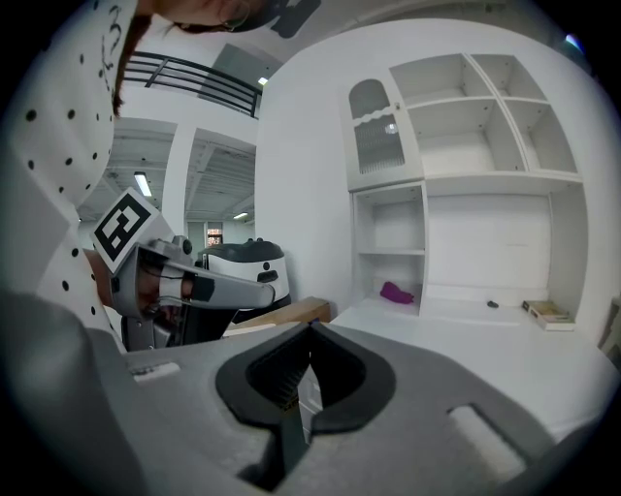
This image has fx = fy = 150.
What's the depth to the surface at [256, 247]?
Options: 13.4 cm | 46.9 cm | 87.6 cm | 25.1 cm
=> 87.6 cm
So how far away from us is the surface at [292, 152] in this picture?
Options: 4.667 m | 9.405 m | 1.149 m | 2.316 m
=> 1.149 m
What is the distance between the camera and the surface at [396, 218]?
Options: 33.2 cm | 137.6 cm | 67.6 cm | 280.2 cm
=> 67.6 cm
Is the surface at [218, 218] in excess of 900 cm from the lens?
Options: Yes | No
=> No
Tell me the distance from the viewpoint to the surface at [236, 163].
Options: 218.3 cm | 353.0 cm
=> 218.3 cm
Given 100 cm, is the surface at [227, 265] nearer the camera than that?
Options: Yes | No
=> Yes
